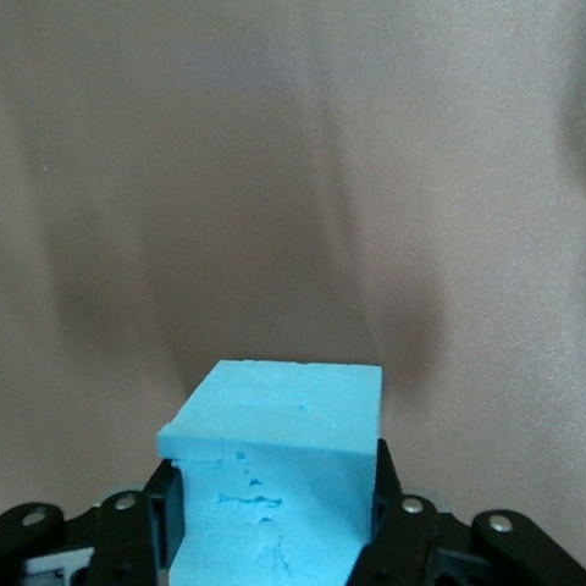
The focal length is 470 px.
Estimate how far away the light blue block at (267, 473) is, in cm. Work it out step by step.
Physical span ≈ 5.2 cm
Opposite edges: (181, 473), (375, 473)
Span in the image = 375 − 181 = 194 px
Depth = focal length × physical span ÷ span in the image = 470 × 5.2 ÷ 194 = 12.6 cm
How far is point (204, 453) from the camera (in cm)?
12.7
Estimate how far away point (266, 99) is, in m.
0.163
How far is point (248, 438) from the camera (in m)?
0.126
